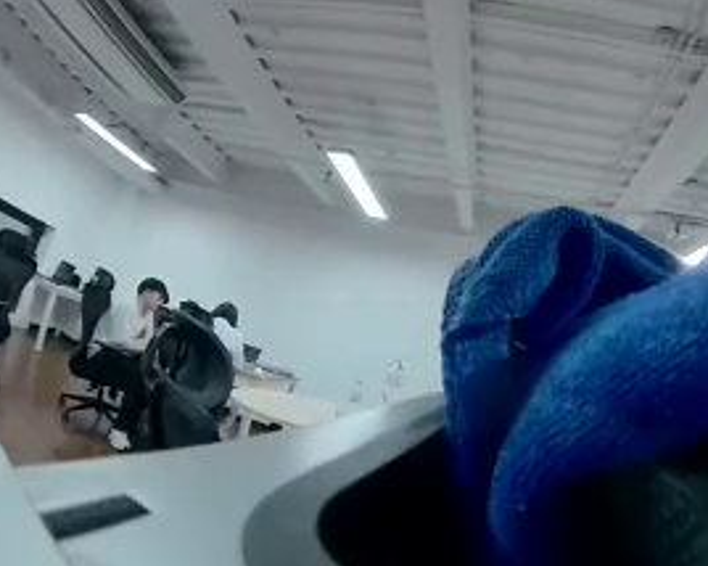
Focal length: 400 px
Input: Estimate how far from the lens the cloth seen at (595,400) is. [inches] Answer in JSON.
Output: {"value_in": 2.5}
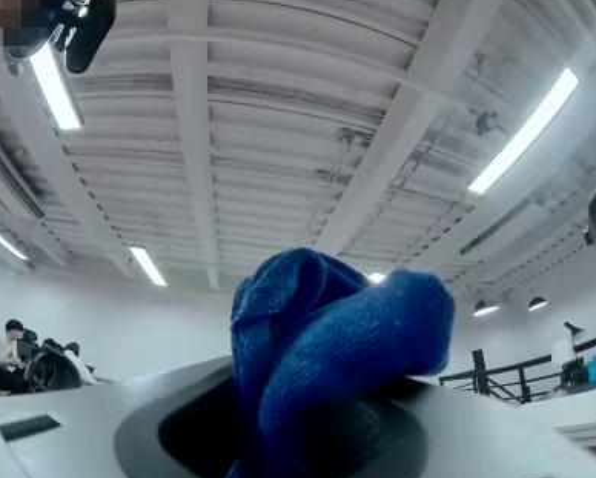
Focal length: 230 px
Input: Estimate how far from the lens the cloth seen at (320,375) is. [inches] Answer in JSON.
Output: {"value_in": 2.7}
